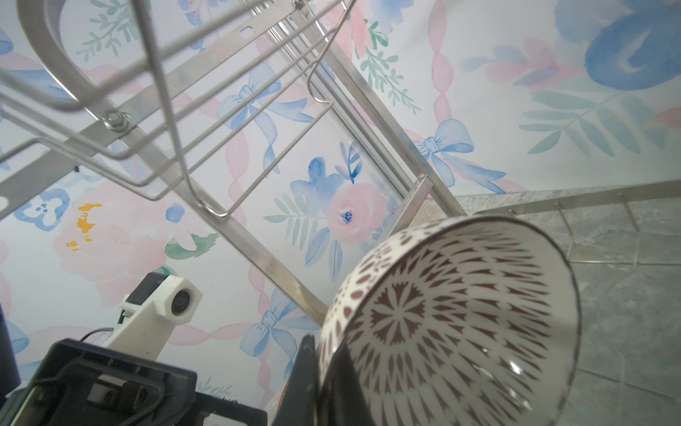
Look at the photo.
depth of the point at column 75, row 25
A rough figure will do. The depth is 37cm.
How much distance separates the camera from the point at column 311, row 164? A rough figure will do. Roughly 50cm.
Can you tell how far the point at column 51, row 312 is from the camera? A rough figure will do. 36cm.
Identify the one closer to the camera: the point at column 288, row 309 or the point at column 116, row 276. The point at column 116, row 276 is closer to the camera.
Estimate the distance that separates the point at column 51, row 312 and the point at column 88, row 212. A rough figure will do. Estimated: 15cm.
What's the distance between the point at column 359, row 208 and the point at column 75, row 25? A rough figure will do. Estimated: 56cm.
